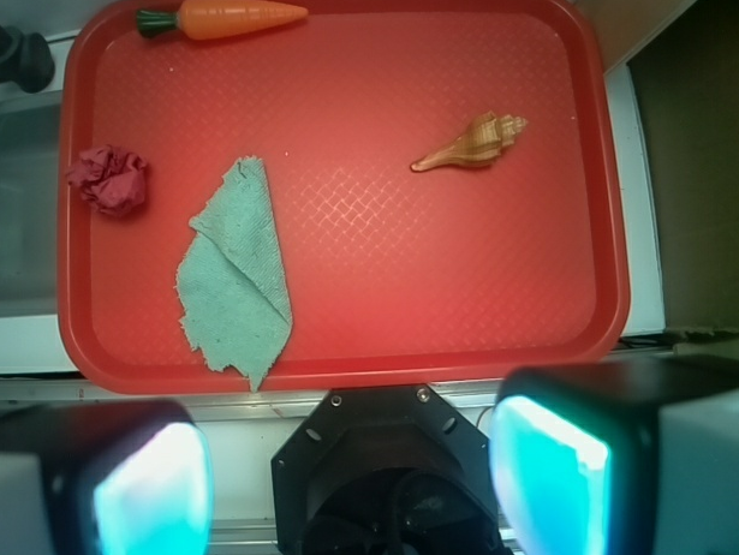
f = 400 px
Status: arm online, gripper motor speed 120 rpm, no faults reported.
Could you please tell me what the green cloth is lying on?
The green cloth is lying on the red tray.
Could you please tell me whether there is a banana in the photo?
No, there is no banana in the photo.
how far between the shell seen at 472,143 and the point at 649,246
approximately 0.171 metres
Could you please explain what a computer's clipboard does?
It temporarily holds copied or cut data so that it can be pasted elsewhere.
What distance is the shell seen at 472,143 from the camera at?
approximately 0.282 metres
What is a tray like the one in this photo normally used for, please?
Carrying food and drinks.
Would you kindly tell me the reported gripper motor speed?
The gripper motor speed is 120 rpm.
